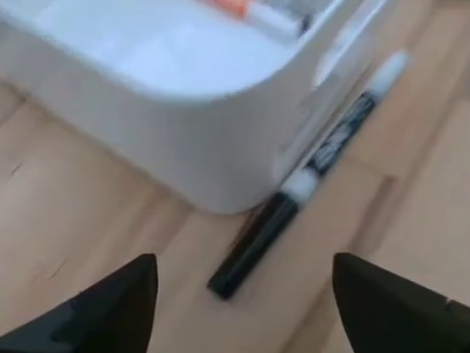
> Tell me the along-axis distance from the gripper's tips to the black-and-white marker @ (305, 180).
Counting only the direction the gripper points, the black-and-white marker @ (305, 180) is ahead of the jaw tips by 0.048 m.
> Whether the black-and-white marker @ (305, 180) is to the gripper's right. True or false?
true
